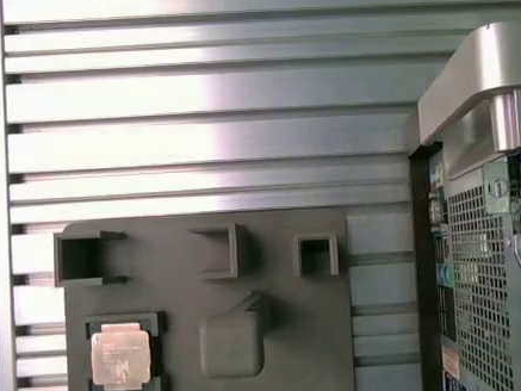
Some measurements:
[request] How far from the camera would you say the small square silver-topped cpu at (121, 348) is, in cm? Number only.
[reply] 34.5
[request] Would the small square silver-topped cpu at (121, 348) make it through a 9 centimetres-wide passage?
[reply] yes
